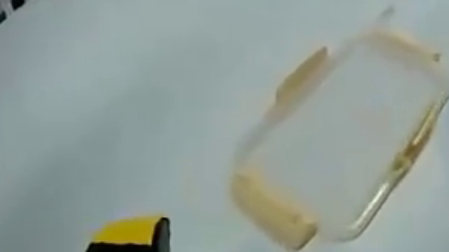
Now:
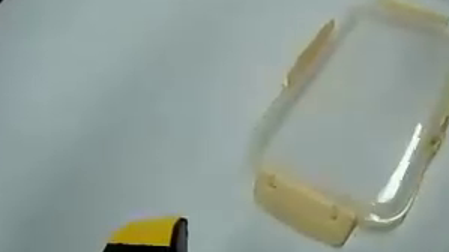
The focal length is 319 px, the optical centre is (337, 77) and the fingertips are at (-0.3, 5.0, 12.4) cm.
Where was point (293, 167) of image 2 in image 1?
[271, 176]
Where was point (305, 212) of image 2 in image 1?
[270, 214]
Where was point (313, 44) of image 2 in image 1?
[302, 68]
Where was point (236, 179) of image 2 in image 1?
[217, 181]
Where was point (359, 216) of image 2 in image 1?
[321, 225]
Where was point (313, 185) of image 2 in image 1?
[283, 193]
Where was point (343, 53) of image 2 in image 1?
[334, 79]
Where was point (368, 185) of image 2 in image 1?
[338, 199]
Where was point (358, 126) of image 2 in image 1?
[335, 145]
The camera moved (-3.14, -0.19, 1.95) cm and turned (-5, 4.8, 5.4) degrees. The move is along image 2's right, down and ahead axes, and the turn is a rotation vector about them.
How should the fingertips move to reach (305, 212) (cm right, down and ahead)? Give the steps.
Match in image 1: (270, 214)
Lens distortion: large, but it mostly cancels out here
Corrected for the turn = (270, 214) rotated by (5, -4.8, -5.4) degrees = (256, 191)
Parallax in x = 256 - 305 = -49 px
Pixels from centre = 256 - 337 = -81 px
Depth = (focal length * move right - pixels from centre * move ahead) / parallax = (319 * (-3.14) - (-81) * 1.95) / (-49) = (-1001.66 - (-157.95)) / (-49) = -843.71 / (-49) = 17.2 cm
Right of the camera ~ -1.8 cm
Down from the camera ~ 7.8 cm
From the fingertips = (right, down, depth) - fingertips = (-1.8, 7.8, 17.2) - (-0.3, 5.0, 12.4) = (-1.5, 2.8, 4.8) cm
Between the fingers? no
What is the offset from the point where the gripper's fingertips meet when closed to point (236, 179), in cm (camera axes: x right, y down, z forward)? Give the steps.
Match in image 1: (217, 181)
Lens distortion: large, but it mostly cancels out here
Corrected for the turn = (217, 181) rotated by (5, -4.8, -5.4) degrees = (198, 166)
Parallax in x = 198 - 236 = -38 px
Pixels from centre = 198 - 337 = -139 px
Depth = (focal length * move right - pixels from centre * move ahead) / parallax = (319 * (-3.14) - (-139) * 1.95) / (-38) = (-1001.66 - (-271.05)) / (-38) = -730.61 / (-38) = 19.2 cm
Right of the camera ~ -6.5 cm
Down from the camera ~ 6.6 cm
From the fingertips = (right, down, depth) - fingertips = (-6.5, 6.6, 19.2) - (-0.3, 5.0, 12.4) = (-6.2, 1.6, 6.8) cm
Between the fingers? no
